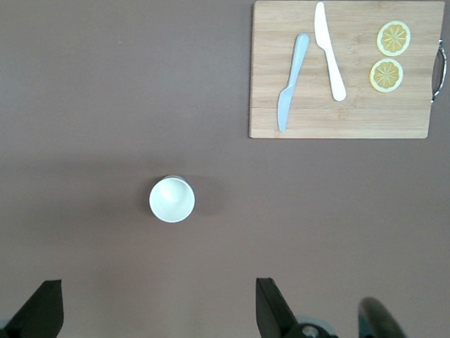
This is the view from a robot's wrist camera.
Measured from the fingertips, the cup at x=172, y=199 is 43.2cm away.
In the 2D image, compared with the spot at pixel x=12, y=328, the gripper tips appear higher.
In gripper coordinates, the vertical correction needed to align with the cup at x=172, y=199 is 5.3cm down.
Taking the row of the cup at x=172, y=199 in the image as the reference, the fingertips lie below it.
